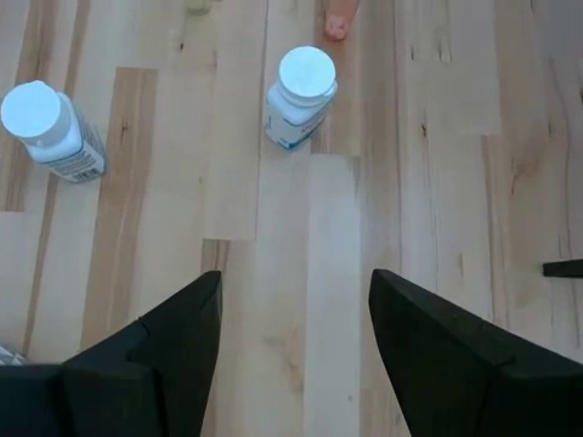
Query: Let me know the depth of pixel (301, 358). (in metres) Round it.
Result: 0.31 meters
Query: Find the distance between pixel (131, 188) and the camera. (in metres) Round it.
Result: 0.32 meters
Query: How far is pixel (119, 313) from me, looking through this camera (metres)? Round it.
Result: 0.30 meters
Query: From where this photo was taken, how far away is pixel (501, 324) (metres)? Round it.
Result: 0.33 meters
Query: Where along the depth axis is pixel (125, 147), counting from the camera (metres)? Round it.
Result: 0.33 meters
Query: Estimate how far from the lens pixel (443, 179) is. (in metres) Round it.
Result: 0.35 meters
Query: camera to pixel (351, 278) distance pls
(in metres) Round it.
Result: 0.33 meters
